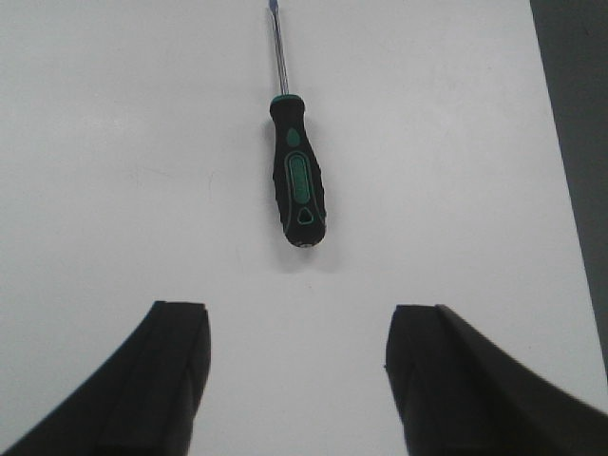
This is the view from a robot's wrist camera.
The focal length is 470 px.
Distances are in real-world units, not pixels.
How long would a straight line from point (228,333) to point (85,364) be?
86 millimetres
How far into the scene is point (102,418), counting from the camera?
74 millimetres
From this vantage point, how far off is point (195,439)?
272 millimetres
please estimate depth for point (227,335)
291 millimetres
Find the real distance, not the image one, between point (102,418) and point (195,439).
223 millimetres
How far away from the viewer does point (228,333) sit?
292 millimetres
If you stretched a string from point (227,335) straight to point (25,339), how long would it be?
123 millimetres
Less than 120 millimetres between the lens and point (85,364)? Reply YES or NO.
NO
